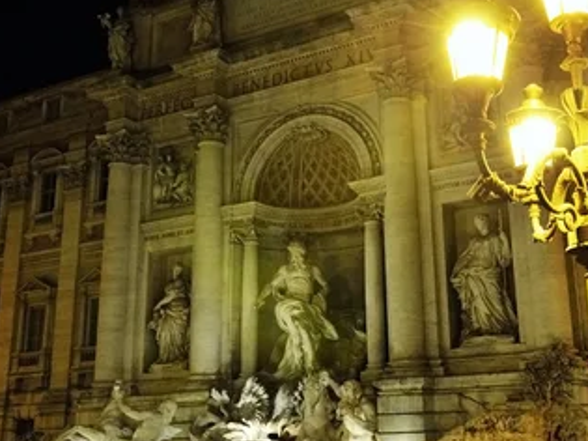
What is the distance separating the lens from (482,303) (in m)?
17.2

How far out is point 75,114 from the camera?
26.4m

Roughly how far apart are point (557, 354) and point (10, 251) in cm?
1810

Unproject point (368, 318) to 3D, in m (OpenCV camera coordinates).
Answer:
(1.72, 2.24, 18.50)

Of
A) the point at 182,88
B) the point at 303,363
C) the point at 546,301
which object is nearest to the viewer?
the point at 546,301

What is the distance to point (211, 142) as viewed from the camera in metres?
21.7

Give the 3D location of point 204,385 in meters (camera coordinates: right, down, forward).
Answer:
(-2.12, 3.95, 19.89)

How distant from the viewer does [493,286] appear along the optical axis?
1720 cm

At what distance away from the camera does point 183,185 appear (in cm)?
2285

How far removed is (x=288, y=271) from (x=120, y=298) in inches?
212

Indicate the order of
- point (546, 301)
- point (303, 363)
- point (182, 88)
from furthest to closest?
point (182, 88) → point (303, 363) → point (546, 301)

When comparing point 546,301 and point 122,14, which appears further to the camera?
point 122,14

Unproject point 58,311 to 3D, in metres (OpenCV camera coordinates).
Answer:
(-6.89, 2.64, 24.70)

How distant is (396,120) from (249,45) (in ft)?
17.3

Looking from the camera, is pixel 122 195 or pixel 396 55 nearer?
pixel 396 55

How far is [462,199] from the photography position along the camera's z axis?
59.1 ft

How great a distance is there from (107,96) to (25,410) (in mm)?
9516

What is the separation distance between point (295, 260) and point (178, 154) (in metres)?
5.53

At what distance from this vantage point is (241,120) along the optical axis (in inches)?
866

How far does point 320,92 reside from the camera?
20.6 m

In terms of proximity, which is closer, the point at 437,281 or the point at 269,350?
the point at 437,281

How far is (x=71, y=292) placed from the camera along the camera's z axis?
24696 millimetres

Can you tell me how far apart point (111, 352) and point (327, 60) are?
9.65 metres
